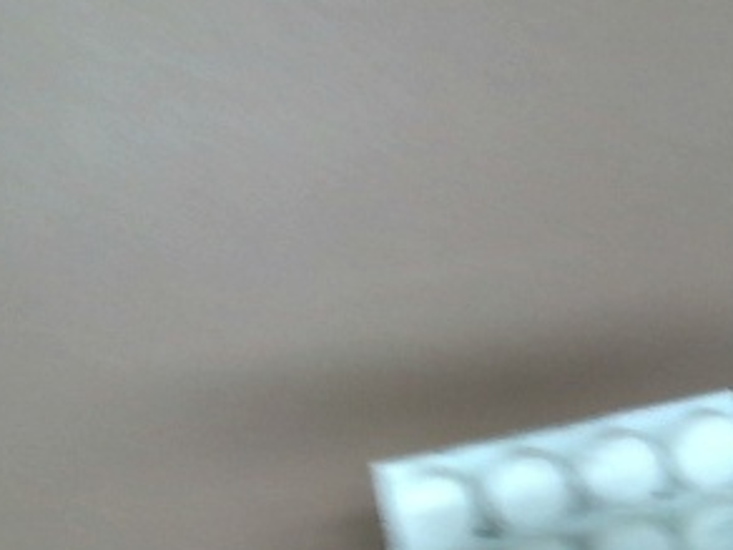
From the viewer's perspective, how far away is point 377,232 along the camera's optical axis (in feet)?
1.075

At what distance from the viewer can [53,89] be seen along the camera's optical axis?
32.4 cm

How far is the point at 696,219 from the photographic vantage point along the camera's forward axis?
32.9cm

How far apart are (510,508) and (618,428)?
0.047 meters

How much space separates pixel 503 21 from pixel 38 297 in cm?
17.6

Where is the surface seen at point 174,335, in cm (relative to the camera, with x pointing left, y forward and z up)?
(6.4, 32.8, -2.1)

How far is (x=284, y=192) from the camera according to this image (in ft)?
1.071

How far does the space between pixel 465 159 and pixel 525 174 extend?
0.068 feet

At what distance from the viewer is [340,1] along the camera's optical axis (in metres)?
0.324

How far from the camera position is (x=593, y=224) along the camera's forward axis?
0.329 meters

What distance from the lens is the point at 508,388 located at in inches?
13.03

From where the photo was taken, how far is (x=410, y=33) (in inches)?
12.76

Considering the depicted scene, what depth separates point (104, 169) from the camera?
1.067ft

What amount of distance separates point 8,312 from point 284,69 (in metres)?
0.121

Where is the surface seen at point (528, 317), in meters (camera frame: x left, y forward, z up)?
(-0.055, 0.330, -0.015)

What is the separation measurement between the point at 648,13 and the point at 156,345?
195 millimetres

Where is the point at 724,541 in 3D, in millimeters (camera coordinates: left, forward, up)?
(-122, 318, -90)

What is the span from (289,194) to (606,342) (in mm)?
118
